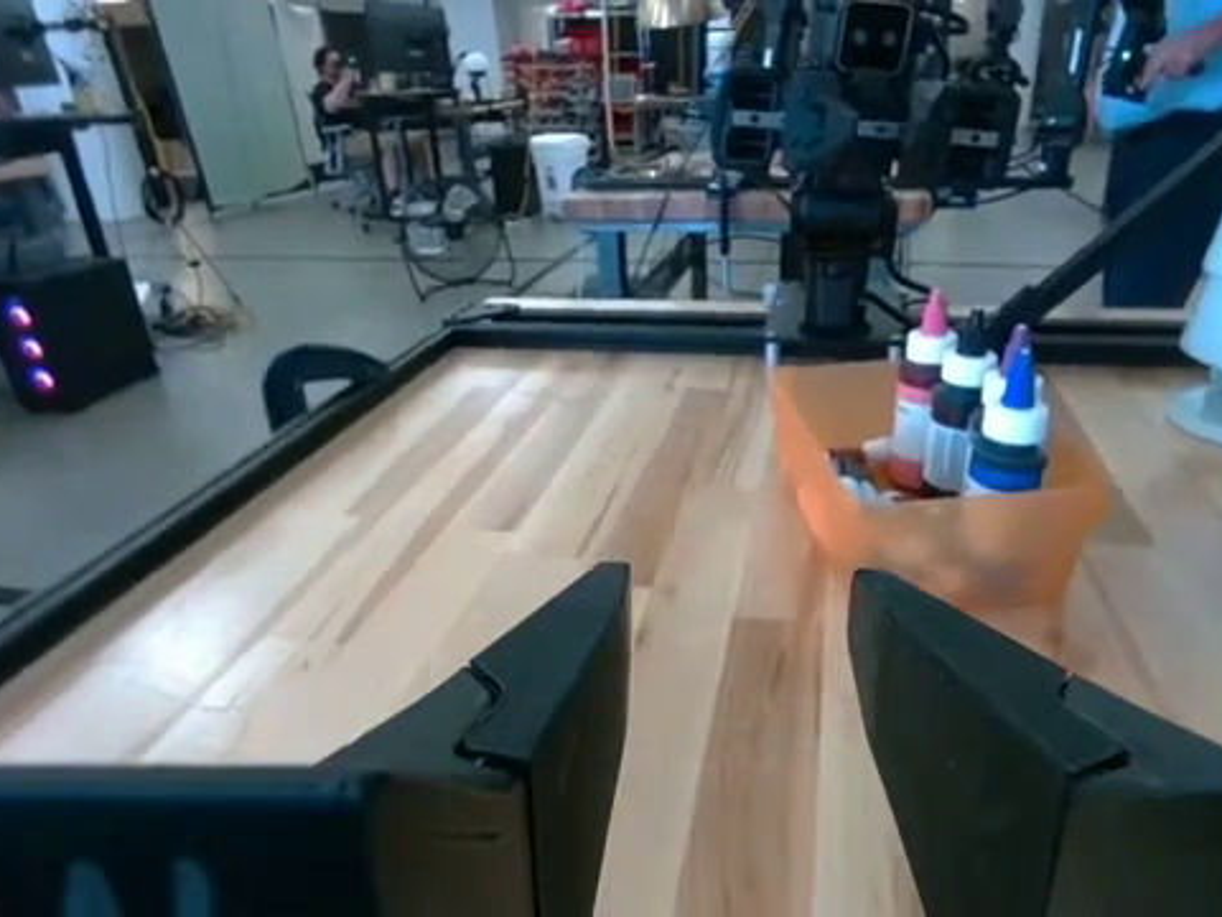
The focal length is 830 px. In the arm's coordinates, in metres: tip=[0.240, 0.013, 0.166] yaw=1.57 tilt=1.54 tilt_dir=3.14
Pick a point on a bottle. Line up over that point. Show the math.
Bottle: pixel (933, 342)
Going straight down, the gripper lands: below the image
Offset right in the image: about 0.133 m
Offset up in the image: about 0.374 m
Image right, in the arm's axes = (cos(yaw), sin(yaw)) = (cos(1.57), sin(1.57)) = (0.001, 1.000)
Image up, in the arm's axes = (-sin(yaw), cos(yaw)) = (-1.000, 0.001)
Move = offset right * image right + offset up * image up = 0.133 * (0.001, 1.000) + 0.374 * (-1.000, 0.001) = (-0.374, 0.133) m
Target = tip + move = (0.240, 0.013) + (-0.374, 0.133) = (-0.134, 0.146) m
Length of the move = sqrt((-0.374)^2 + 0.133^2) = 0.397 m
Lined up already (within 0.02 m)? 0.397 >= 0.02, so no
